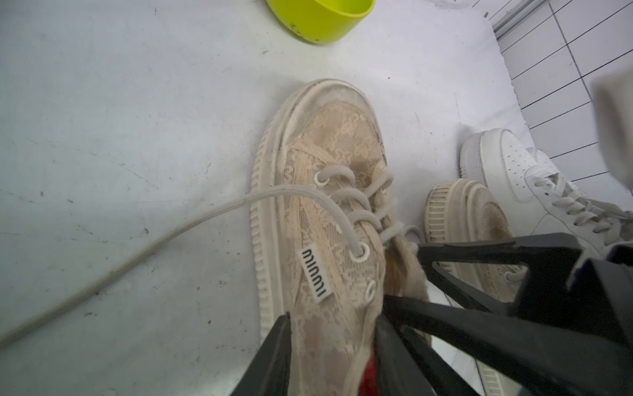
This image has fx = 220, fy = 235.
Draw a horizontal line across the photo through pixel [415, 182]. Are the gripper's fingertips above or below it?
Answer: below
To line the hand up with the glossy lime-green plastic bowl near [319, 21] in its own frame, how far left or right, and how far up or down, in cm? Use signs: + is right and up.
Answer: -0.4, +12.8
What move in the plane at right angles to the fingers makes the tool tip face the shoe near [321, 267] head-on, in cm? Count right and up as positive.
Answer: -0.2, +1.3
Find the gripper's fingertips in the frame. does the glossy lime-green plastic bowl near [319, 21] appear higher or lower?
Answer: higher
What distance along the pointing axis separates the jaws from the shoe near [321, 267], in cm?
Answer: 1.8
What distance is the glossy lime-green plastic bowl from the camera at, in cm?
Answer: 18.5
